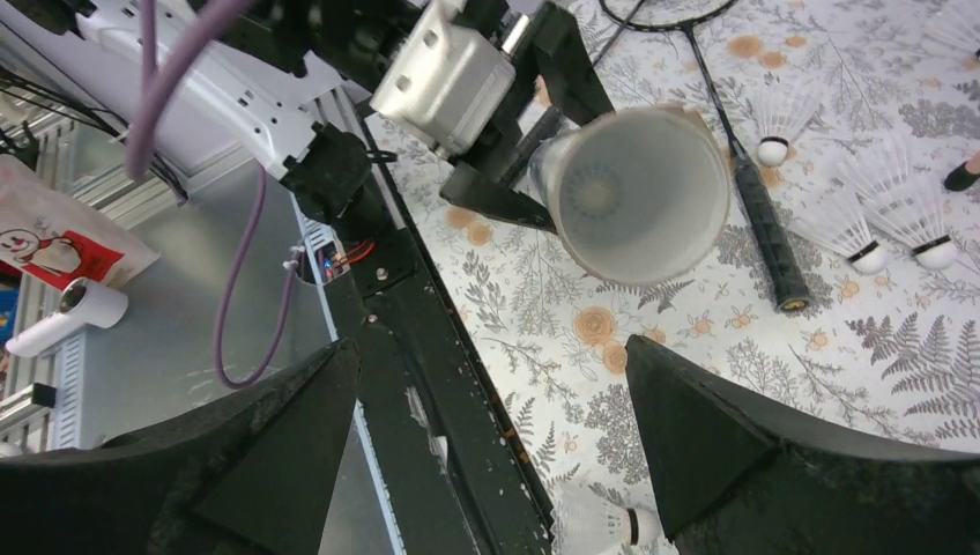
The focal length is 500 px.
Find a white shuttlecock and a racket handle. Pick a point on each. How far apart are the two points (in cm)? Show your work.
White shuttlecock: pixel (828, 224), depth ≈ 43.4 cm
Racket handle: pixel (791, 289), depth ≈ 43.1 cm
Offset across the image ≈ 6.7 cm
Depth offset = 43.4 - 43.1 = 0.3 cm
Straight-line distance = √(offset across the image² + depth offset²) = √(6.7² + 0.3²) = 6.7 cm
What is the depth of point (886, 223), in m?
0.433
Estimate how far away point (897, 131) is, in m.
0.502
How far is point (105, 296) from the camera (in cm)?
65.9
